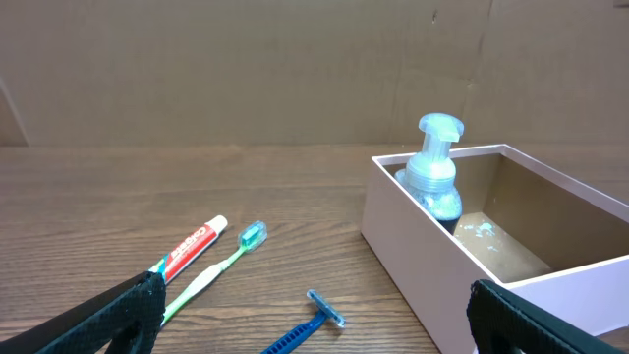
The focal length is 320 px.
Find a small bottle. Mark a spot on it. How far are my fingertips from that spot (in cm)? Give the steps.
Where the fingertips would meet: at (312, 291), depth ≈ 9.5 cm
Small bottle: at (427, 176), depth ≈ 27.7 cm
Ahead = object depth - fingertip depth = 27.7 - 9.5 = 18.2 cm
Right of the fingertips ≈ 9.7 cm
Down from the fingertips ≈ -3.5 cm
Straight-line distance = √(ahead² + right² + down²) = √(18.2² + 9.7² + (-3.5)²) = 20.9 cm
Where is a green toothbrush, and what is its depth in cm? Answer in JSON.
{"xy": [252, 236], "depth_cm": 35.1}
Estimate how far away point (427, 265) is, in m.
0.259
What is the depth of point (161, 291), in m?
0.095
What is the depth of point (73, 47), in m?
0.498
